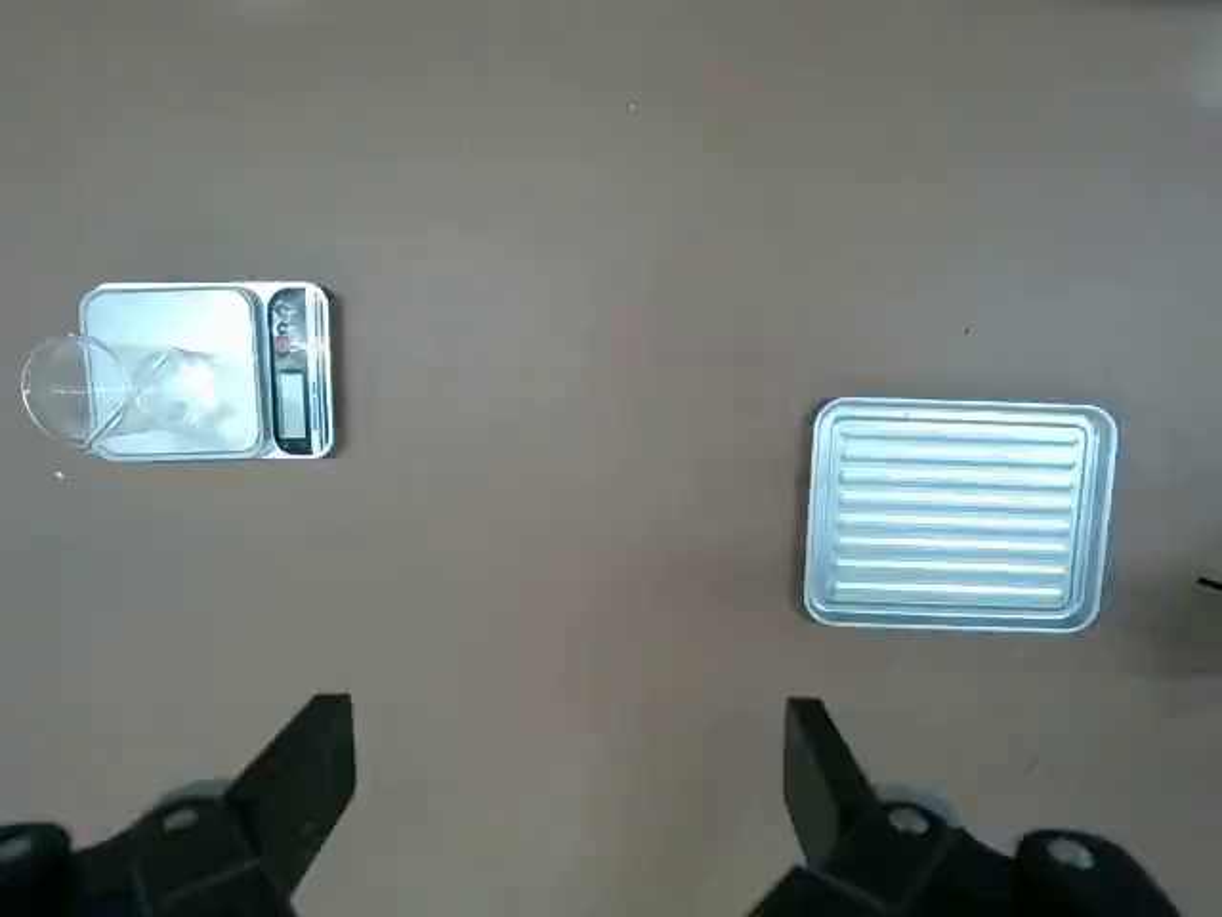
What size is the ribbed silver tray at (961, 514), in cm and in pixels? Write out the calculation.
Physical size ≈ 25.8 cm
Edge pixels: (809, 509), (1107, 521)
Size in pixels = √((1107 − 809)² + (521 − 509)²) = 298 px
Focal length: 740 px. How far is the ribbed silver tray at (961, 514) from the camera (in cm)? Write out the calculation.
Depth = focal length × physical size ÷ size in pixels = 740 × 25.8 ÷ 298 = 64.1 cm
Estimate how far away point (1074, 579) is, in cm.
64.5
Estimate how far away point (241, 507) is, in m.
0.65
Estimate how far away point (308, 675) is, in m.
0.67
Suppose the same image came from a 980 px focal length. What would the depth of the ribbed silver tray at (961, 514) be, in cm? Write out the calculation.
Depth = focal length × physical size ÷ size in pixels = 980 × 25.8 ÷ 298 = 84.8 cm
